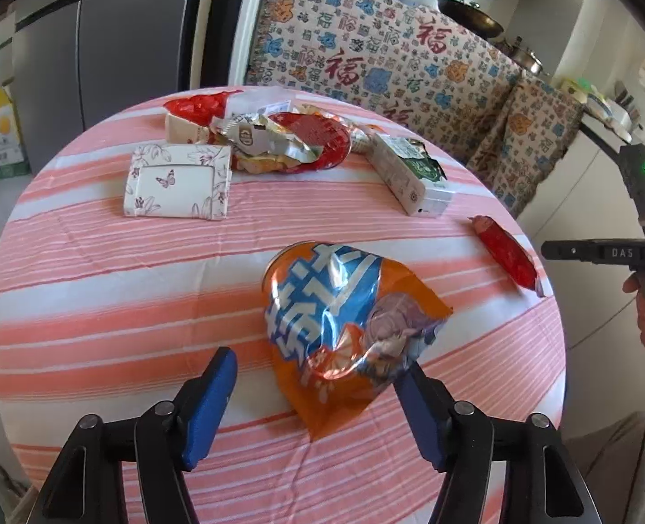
Checking pixel (495, 308) against pixel (478, 246), the one with less depth is pixel (495, 308).
The distance between the lens and pixel (334, 254) is 0.112 meters.
From the viewpoint of this photo, pixel (232, 319) is 0.149 meters away.
Of pixel (242, 364) and pixel (399, 102), the lower depth value goes to pixel (242, 364).
The range from the camera to pixel (372, 116) is 0.470 meters.
